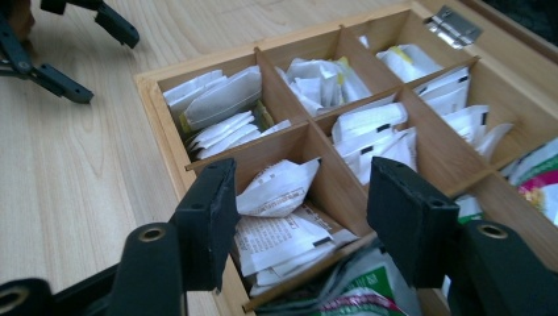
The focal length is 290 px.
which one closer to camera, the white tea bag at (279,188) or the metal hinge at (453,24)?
The white tea bag, by the look of it.
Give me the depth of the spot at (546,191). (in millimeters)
It's 161mm away.
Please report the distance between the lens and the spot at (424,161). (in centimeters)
It's about 18cm away.
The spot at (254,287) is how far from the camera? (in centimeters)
Roughly 13cm.
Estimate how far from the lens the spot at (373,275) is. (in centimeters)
Maybe 12cm.
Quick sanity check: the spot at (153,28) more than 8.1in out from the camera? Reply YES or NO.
YES
